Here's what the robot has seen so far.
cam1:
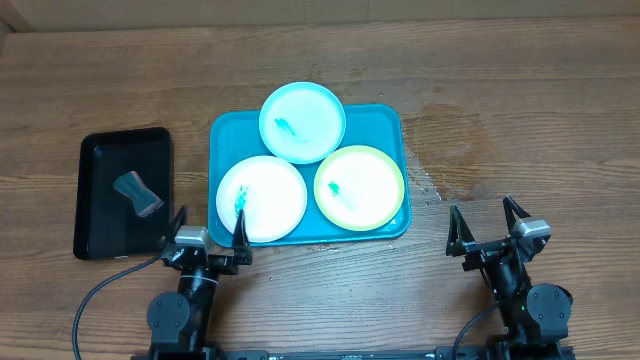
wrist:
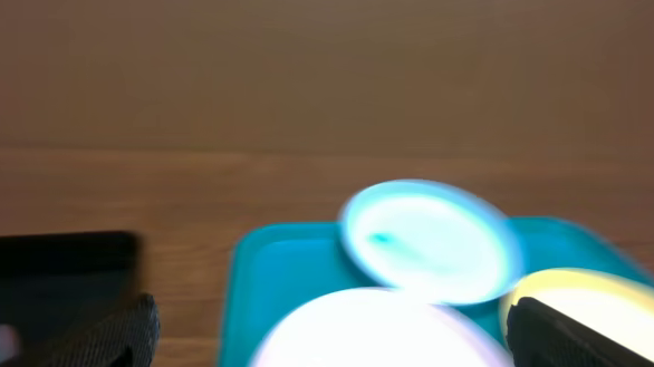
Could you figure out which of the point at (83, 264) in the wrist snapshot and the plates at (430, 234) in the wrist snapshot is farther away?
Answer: the plates at (430, 234) in the wrist snapshot
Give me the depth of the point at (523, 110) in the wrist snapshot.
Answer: approx. 631 millimeters
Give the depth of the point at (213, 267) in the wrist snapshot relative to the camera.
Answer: approx. 363 millimeters
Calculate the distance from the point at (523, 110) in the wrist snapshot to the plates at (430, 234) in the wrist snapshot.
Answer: approx. 371 millimeters
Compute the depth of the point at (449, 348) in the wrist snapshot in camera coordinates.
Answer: approx. 287 millimeters
